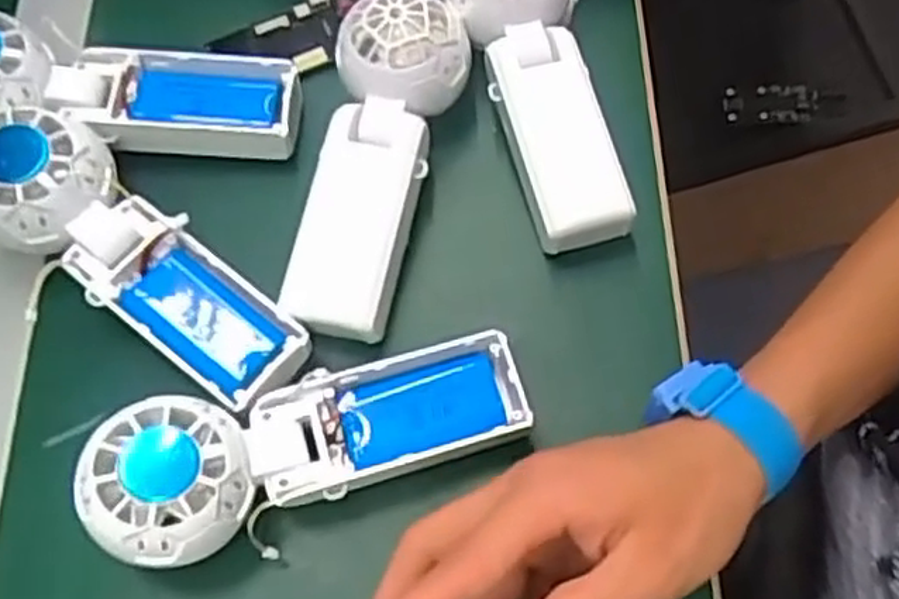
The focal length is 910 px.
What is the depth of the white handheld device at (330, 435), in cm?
37.2
